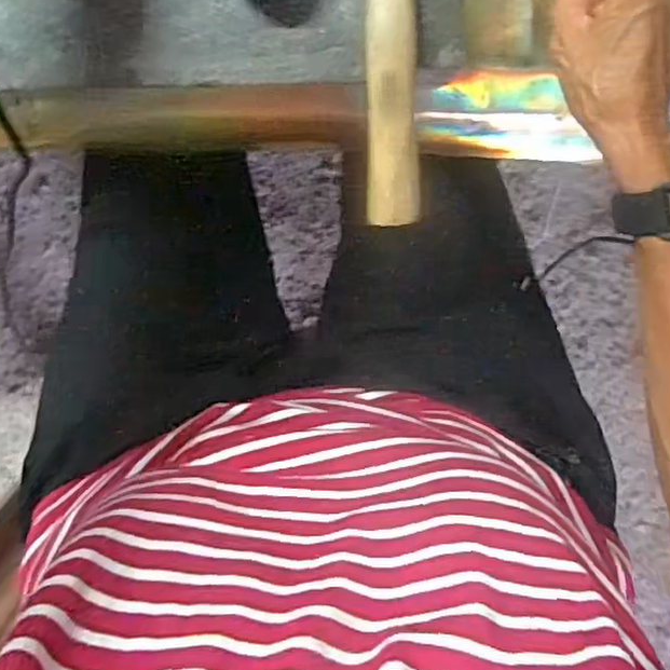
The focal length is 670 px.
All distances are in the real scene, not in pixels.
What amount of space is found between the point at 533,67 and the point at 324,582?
0.954 ft

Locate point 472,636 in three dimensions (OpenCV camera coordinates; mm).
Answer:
(46, 98, 248)

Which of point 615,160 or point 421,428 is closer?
point 615,160

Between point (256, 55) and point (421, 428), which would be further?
point (421, 428)

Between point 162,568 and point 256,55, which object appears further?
point 256,55

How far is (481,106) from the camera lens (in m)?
0.38

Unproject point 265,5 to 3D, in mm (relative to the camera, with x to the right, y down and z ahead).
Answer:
(-33, -158, 297)

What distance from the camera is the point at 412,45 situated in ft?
0.97

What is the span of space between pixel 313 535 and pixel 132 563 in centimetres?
7.0

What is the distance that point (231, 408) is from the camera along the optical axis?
14.10 inches

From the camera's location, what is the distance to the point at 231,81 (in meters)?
0.31

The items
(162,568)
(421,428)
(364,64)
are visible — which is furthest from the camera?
(421,428)

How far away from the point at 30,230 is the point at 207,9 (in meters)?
0.69

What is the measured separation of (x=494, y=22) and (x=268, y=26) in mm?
141

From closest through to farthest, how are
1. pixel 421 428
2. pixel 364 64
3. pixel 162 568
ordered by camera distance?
1. pixel 162 568
2. pixel 364 64
3. pixel 421 428

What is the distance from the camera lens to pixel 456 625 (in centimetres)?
25.0

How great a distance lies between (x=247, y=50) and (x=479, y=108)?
15.0 centimetres

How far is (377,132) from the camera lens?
12.06 inches

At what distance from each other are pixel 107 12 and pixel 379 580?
0.27 metres

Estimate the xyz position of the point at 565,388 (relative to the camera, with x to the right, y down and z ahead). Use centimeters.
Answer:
(15.6, 3.1, 46.6)

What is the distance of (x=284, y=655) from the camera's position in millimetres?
235

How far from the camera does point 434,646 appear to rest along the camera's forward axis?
241 millimetres

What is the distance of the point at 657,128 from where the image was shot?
1.035ft
